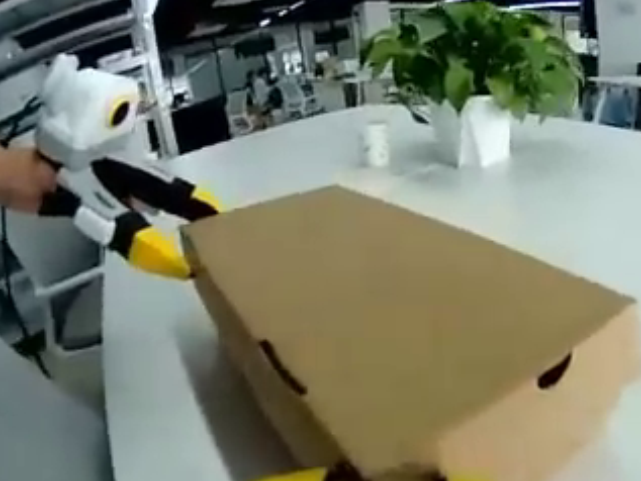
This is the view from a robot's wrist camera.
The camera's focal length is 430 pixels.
A straight line from the surface at [383, 142] to the surface at [635, 63] would be 514.0 centimeters long.
The offset in depth of the surface at [635, 63] relative to the surface at [322, 225] is 356.5 centimeters.
As far as I can tell, the surface at [494, 19] is 58.0 centimeters from the camera.
In this image, the depth of the surface at [304, 25] is roughly 636.6 centimeters.
Taking depth into account, the surface at [494, 19] and the surface at [322, 225] are 54.8 centimeters apart.
The nearer to the camera, of the surface at [571, 180] and the surface at [364, 61], is the surface at [571, 180].
The actual distance between the surface at [571, 180] and the surface at [364, 61] is close to 39.9 centimeters.
The surface at [383, 142] has a depth from the camera of 80.5 centimeters.
